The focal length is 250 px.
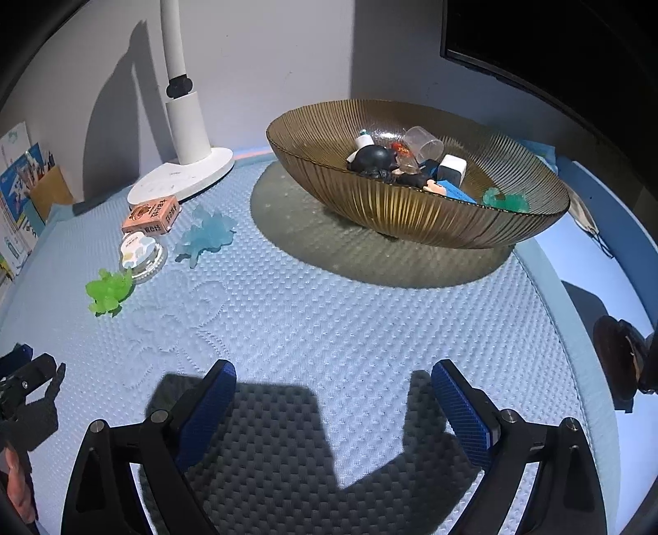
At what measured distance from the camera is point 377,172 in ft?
0.714

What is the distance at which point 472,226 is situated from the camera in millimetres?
110

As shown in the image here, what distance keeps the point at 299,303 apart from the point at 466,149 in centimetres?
29.6

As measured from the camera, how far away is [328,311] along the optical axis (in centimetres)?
14.9

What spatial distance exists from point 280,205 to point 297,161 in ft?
0.312

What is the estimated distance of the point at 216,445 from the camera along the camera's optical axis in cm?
10.0

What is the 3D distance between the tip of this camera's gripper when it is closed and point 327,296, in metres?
0.043

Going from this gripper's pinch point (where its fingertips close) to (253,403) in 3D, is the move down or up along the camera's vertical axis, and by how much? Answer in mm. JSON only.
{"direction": "down", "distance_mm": 21}

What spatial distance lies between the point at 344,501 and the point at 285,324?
0.100 m

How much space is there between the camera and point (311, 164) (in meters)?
0.121

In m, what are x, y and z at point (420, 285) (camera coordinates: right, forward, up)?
(0.060, 0.161, 0.003)

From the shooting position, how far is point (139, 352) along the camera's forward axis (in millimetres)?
129

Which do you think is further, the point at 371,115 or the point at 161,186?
the point at 371,115

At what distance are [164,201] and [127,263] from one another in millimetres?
83

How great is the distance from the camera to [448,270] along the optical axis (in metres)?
0.169

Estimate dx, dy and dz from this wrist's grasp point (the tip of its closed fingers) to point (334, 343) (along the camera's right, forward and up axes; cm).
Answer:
(0.1, 0.7, 0.7)

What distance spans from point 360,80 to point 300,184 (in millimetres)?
265

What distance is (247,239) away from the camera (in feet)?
0.630

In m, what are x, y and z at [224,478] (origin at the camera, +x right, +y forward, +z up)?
(-0.051, 0.089, -0.091)

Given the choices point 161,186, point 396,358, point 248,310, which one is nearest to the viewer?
point 396,358

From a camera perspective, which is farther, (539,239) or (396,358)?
(539,239)

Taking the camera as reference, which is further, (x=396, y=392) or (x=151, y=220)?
(x=151, y=220)

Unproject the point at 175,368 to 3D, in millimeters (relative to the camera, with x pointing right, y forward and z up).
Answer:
(-92, 125, -47)

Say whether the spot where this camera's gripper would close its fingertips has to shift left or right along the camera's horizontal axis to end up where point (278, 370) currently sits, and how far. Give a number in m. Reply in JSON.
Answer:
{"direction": "left", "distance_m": 0.028}

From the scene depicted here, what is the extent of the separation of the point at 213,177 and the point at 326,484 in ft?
0.975

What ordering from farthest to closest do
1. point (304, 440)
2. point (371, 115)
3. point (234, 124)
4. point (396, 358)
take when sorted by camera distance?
point (234, 124)
point (371, 115)
point (396, 358)
point (304, 440)

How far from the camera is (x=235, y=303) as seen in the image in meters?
0.154
